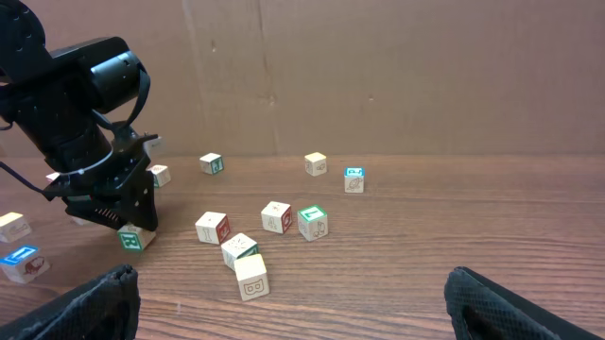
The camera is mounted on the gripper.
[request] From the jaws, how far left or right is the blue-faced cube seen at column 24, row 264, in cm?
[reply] left by 32.2
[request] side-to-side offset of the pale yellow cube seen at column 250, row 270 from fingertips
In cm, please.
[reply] left by 5.1
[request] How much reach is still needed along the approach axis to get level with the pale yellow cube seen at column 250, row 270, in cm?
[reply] 16.8
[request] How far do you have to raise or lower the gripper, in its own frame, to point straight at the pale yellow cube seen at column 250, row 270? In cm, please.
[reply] down by 15.2
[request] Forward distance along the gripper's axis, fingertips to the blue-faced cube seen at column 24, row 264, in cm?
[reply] 20.1
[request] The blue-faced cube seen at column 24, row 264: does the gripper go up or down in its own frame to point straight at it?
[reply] down
